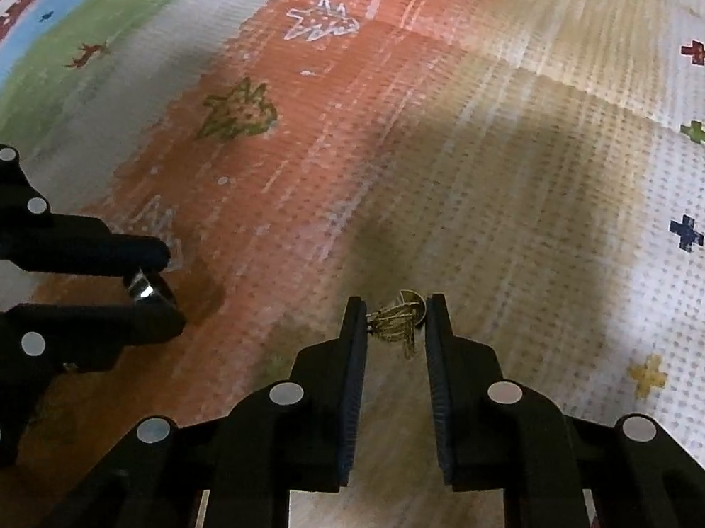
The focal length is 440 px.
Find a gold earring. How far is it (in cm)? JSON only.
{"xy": [399, 317], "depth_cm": 13.2}
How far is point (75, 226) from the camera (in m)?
0.109
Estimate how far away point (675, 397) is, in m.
0.115
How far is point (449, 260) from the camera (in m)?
0.144
